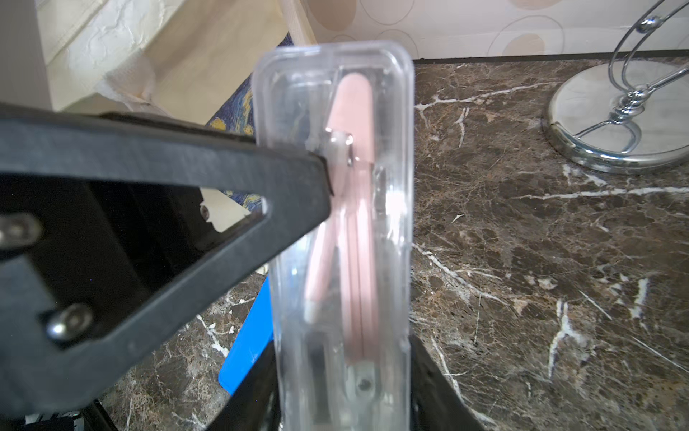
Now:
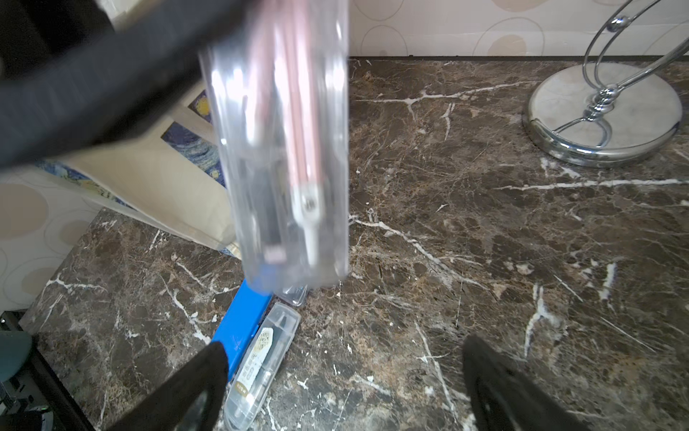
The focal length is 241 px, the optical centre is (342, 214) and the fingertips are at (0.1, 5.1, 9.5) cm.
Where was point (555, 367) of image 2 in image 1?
[583, 390]
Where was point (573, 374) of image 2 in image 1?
[602, 398]
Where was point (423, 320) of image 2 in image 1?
[441, 336]
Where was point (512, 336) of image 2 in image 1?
[535, 354]
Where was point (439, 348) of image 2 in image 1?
[458, 366]
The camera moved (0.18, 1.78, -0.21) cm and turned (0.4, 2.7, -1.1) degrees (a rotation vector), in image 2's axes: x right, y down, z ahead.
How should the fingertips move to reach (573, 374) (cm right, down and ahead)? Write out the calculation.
Same point in image 1: (602, 398)
Lens distortion: small, but non-square pixels can throw off triangulation
Depth by eye ≈ 22.2 cm
Right of the camera ≈ 21.2 cm
Down from the camera ≈ 13.8 cm
From the fingertips = (right, down, depth) - fingertips = (21.2, 13.8, 22.2) - (0.1, 5.1, 9.5) = (21.1, 8.7, 12.7) cm
Between the fingers? no
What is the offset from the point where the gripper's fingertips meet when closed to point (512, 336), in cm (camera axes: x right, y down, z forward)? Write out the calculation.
Same point in image 1: (535, 354)
Lens distortion: small
Without the rotation = (535, 354) rotated by (-0.4, -2.7, 1.1) degrees = (515, 355)
Shift in y = 355 - 336 = 19 px
Pixels from centre = 355 - 214 = 141 px
Depth = (focal length · move down - pixels from centre · move ahead) / shift = (241 · 1.78 - 141 · (-0.21)) / 19 = (428.98 - (-29.61)) / 19 = 458.59 / 19 = 24.1 cm
Right of the camera ≈ 17.0 cm
Down from the camera ≈ 11.4 cm
From the fingertips = (right, down, depth) - fingertips = (17.0, 11.4, 24.1) - (0.1, 5.1, 9.5) = (16.9, 6.3, 14.6) cm
Between the fingers? no
